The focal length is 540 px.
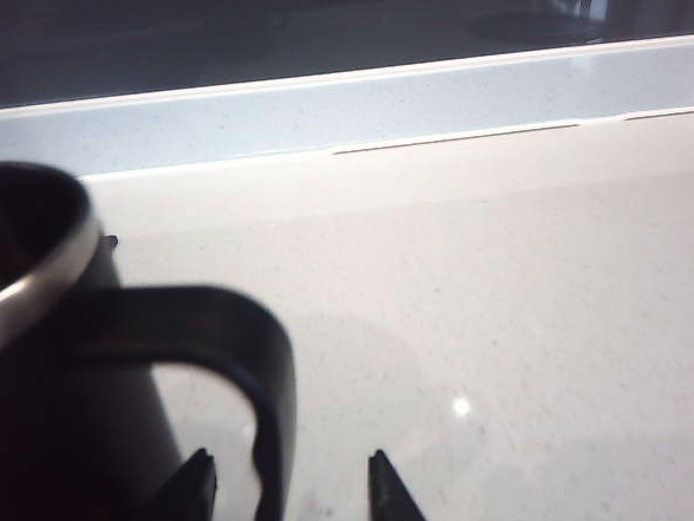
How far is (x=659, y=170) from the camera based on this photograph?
1.127 ft

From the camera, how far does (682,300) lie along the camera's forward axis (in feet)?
0.76

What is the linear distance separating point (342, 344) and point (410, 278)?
2.22 inches

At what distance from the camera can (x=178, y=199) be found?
0.37 metres

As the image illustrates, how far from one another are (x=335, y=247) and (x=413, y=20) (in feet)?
0.67

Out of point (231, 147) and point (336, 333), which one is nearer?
point (336, 333)

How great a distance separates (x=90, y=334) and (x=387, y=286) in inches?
7.24

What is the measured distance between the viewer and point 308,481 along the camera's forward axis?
0.560ft

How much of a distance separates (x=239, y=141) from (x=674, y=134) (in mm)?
320

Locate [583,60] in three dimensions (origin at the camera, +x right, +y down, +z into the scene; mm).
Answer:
(176, -149, 403)

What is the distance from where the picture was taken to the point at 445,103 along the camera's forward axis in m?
0.41

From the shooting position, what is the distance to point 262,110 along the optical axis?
39.9 centimetres

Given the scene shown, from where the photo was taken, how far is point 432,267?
0.27m

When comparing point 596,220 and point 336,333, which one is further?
point 596,220

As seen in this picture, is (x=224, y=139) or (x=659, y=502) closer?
(x=659, y=502)

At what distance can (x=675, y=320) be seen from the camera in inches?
8.71

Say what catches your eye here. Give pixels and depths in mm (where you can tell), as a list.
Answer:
- raised back ledge (349, 97): 401 mm
- handle (239, 371)

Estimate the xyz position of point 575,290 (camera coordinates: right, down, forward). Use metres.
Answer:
(0.103, 0.013, 0.244)
